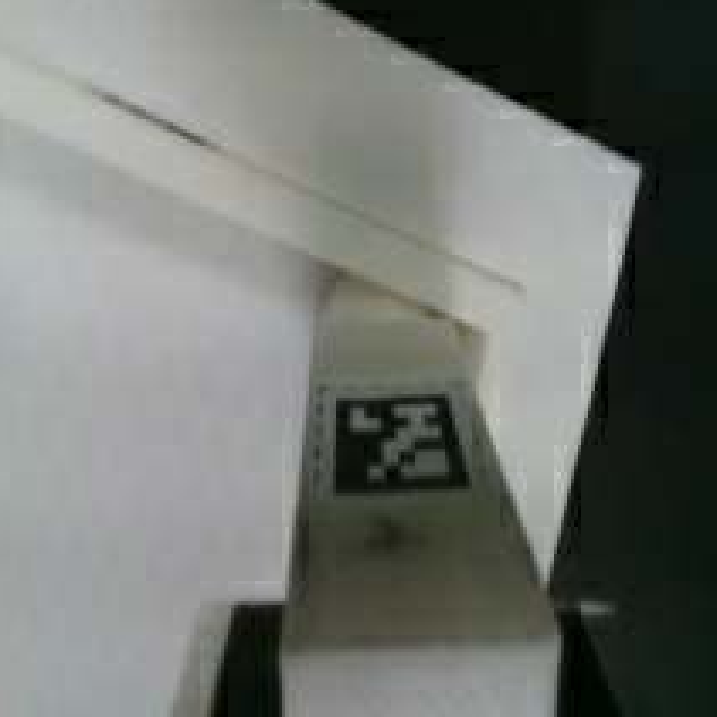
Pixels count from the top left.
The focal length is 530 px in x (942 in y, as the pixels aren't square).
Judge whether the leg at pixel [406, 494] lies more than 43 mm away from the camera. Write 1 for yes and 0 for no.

1

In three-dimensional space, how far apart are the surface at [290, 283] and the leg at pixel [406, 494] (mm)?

79 mm

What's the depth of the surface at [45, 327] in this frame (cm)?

14.3 cm

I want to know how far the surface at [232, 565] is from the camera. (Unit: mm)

159 mm

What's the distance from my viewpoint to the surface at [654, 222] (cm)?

14.7 cm

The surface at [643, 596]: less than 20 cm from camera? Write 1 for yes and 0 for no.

1

